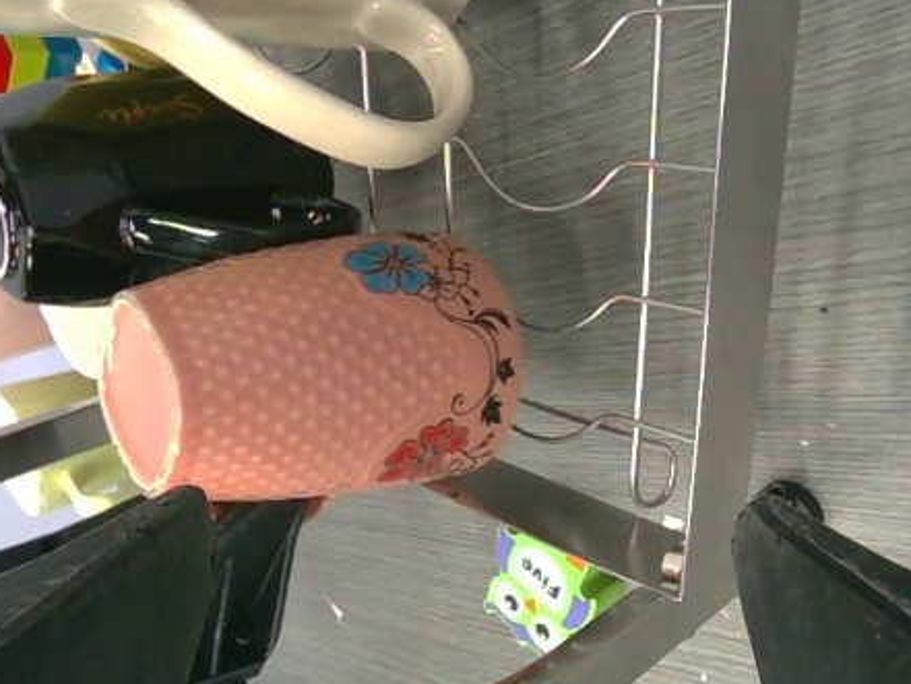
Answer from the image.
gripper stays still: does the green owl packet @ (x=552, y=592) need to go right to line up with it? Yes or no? no
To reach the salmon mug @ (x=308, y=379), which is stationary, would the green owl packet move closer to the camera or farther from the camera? closer
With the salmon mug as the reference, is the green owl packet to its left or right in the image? right
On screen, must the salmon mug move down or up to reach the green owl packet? down
